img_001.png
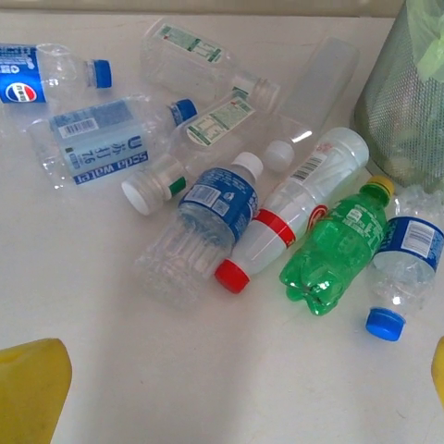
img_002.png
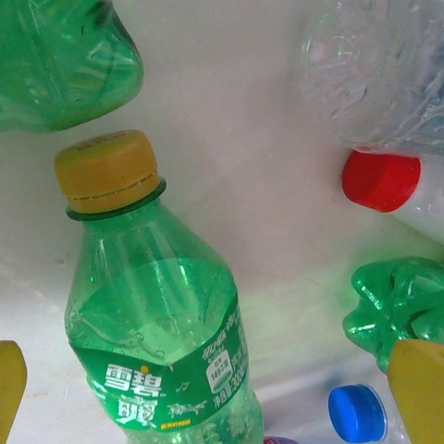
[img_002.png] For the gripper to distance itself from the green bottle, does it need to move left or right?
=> right
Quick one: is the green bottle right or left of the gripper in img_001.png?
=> right
